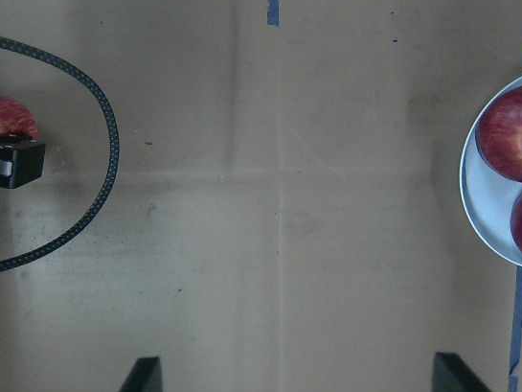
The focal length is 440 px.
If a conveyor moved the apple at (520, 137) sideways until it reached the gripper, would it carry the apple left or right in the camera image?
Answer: left
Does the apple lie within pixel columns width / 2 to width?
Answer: yes
